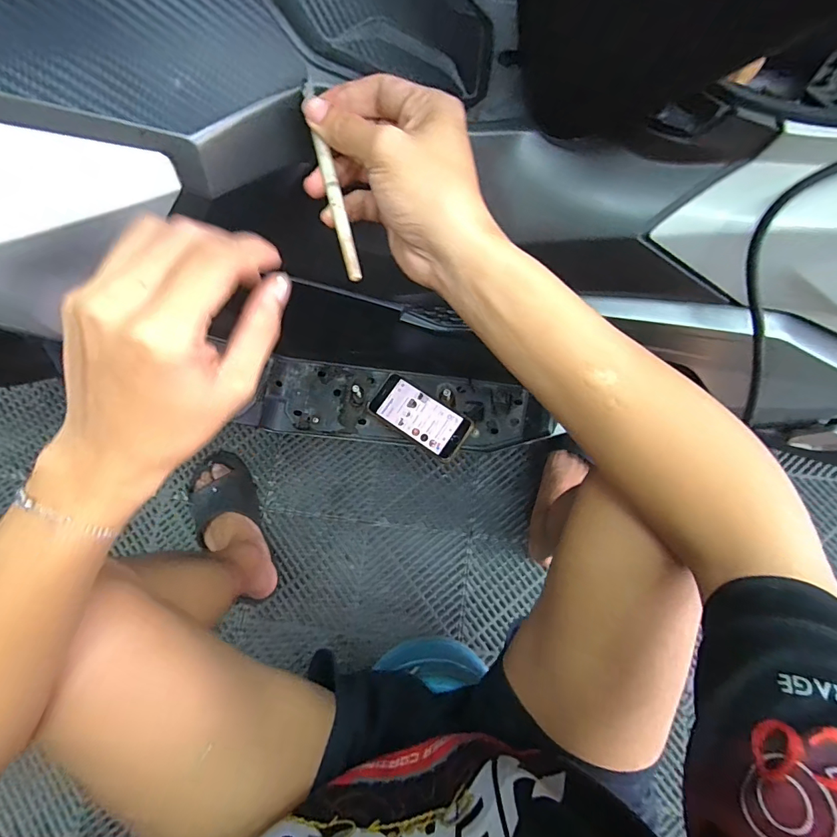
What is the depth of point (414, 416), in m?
0.58
